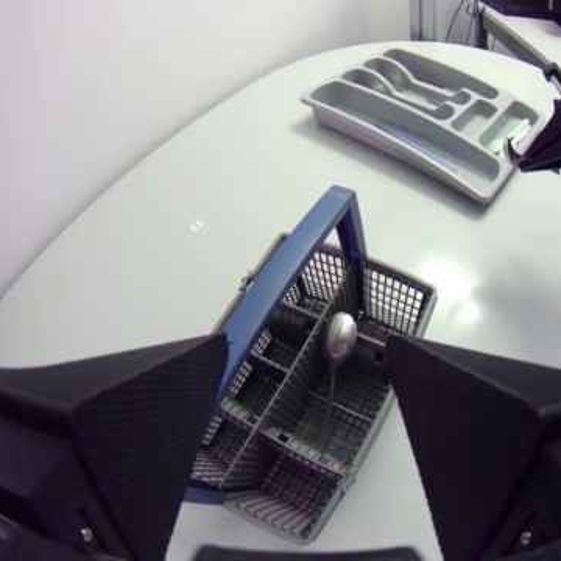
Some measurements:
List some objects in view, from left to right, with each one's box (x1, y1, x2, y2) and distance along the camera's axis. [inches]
1. gray dishwasher cutlery basket: [187, 187, 436, 544]; 10.0 in
2. gray cutlery tray: [301, 48, 544, 204]; 19.8 in
3. metal spoon: [319, 312, 358, 450]; 10.3 in

